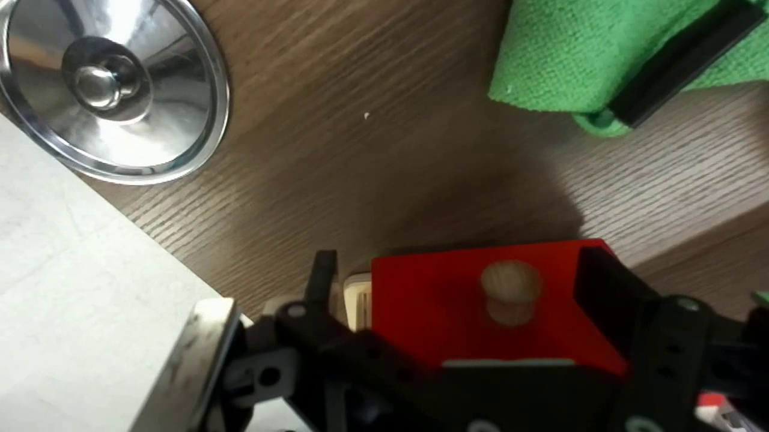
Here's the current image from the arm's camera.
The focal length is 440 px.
[request] Before the grasp: does the round wooden knob seen at (510,288) fit within a 4 centimeters grip aperture?
[reply] yes
[request] please estimate depth for the round wooden knob seen at (510,288)
Answer in cm.
[reply] 16 centimeters
[request] What depth does the camera see the metal lid seen at (115,90) at (cm)?
[reply] 19 centimeters
